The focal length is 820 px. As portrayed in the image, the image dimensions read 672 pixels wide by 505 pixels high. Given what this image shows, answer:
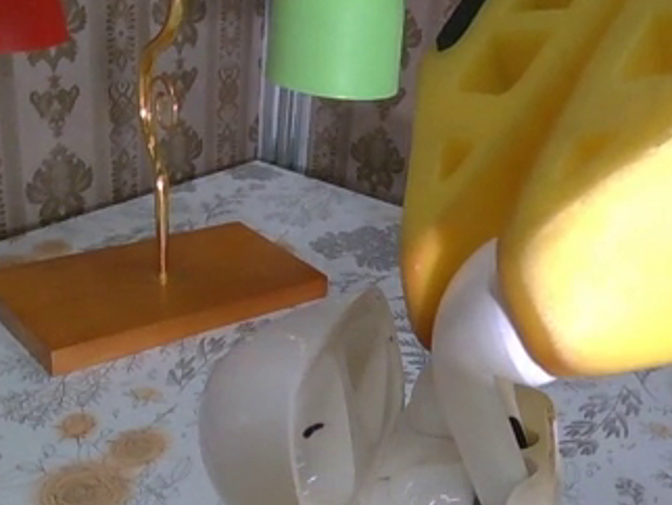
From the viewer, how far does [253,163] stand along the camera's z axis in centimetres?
91.0

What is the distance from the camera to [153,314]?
55.8 cm

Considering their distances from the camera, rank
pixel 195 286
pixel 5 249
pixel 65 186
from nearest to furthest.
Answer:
pixel 195 286
pixel 5 249
pixel 65 186

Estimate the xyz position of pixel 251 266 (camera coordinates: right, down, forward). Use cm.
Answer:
(-6.3, 1.1, 63.9)

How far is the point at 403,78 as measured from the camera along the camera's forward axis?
858 millimetres

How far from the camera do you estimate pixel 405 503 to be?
8.0 centimetres

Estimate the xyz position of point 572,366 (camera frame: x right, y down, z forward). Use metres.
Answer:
(0.022, 0.011, 0.074)

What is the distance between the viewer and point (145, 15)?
75.6cm

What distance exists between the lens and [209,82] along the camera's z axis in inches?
33.48

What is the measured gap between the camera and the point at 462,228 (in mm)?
82

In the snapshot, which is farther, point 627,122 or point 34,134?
point 34,134

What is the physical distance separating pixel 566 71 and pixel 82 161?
0.704 meters

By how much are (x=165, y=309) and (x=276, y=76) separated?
0.177m

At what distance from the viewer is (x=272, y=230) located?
2.462ft

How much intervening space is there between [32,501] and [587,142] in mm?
403

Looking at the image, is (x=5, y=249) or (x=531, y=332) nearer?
(x=531, y=332)

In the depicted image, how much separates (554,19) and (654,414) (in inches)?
19.46

